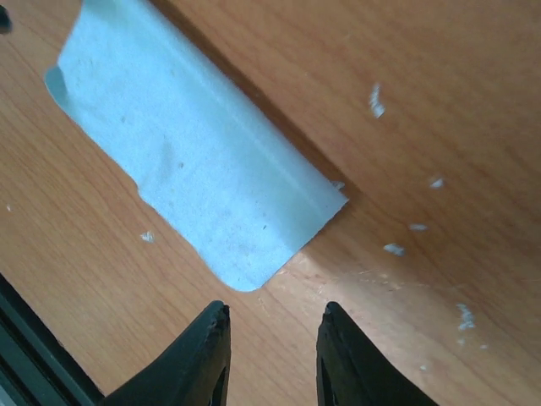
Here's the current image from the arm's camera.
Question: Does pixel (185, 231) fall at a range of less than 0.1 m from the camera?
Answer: No.

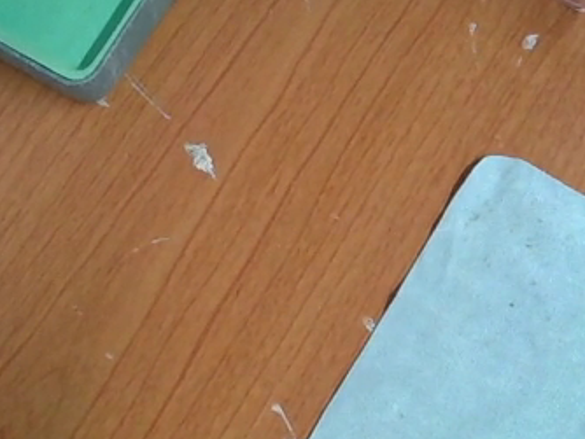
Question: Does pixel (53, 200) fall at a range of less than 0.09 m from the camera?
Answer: No.

